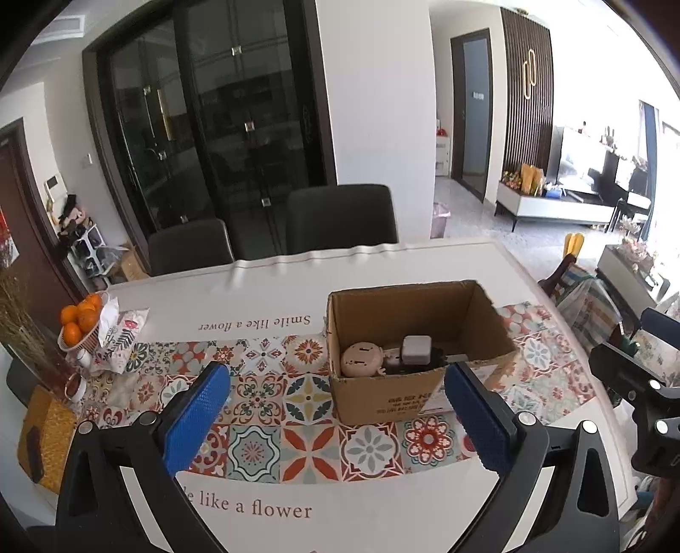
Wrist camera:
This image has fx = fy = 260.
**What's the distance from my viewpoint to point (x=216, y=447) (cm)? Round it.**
The z-distance from the camera to point (x=216, y=447) is 35 cm.

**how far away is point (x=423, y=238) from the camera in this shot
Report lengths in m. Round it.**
From the lens, point (x=423, y=238) is about 1.71 m away.

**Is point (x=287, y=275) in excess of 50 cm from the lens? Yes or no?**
yes

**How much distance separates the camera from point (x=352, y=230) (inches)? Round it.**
The camera is separated from point (x=352, y=230) by 35 in.

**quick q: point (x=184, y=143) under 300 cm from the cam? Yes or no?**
yes

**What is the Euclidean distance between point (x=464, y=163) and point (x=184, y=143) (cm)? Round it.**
From point (x=464, y=163) to point (x=184, y=143) it is 347 cm.

